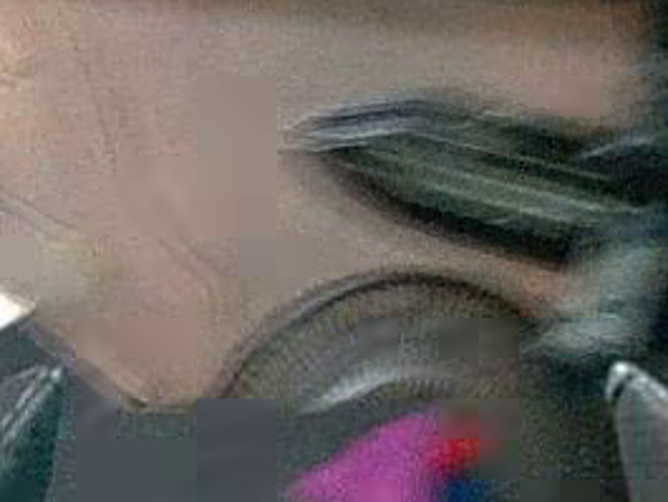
Of the point at (41, 417) and the point at (366, 142), the one sitting further away is the point at (366, 142).
The estimated depth of the point at (369, 198) from the camera is 0.24 m.
In camera coordinates, the point at (475, 185) has a depth of 0.22 m.
Between the point at (482, 233) and the point at (472, 364), the one closer to the camera is the point at (482, 233).
In this image, the depth of the point at (296, 334) is roughly 0.74 m.
A string stretched from the point at (475, 185) to the point at (472, 364) would measure 0.55 m.
